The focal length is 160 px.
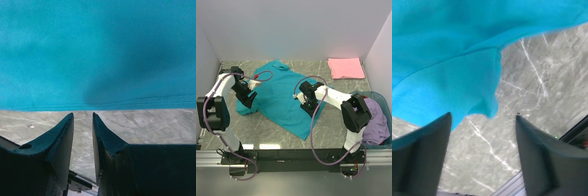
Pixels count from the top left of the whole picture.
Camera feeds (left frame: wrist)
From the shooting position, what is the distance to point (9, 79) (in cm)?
16.1

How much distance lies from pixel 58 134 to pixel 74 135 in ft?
0.493

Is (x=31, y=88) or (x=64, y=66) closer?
(x=64, y=66)

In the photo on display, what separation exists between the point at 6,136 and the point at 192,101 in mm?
271

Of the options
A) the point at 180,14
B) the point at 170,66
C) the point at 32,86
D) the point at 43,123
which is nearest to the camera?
the point at 180,14

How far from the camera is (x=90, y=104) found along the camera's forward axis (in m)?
0.183

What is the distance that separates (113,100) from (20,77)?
0.099 metres

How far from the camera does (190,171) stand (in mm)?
32

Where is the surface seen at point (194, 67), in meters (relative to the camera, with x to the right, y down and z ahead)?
(0.082, -0.026, 0.141)

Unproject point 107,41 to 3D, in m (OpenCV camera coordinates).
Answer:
(0.007, -0.045, 0.128)

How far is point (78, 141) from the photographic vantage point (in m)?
0.253

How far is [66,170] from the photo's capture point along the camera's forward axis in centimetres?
11.2

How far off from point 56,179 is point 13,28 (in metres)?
0.115

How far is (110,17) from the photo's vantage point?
0.115m

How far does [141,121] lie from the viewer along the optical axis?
0.204 metres

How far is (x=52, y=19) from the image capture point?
0.117 metres
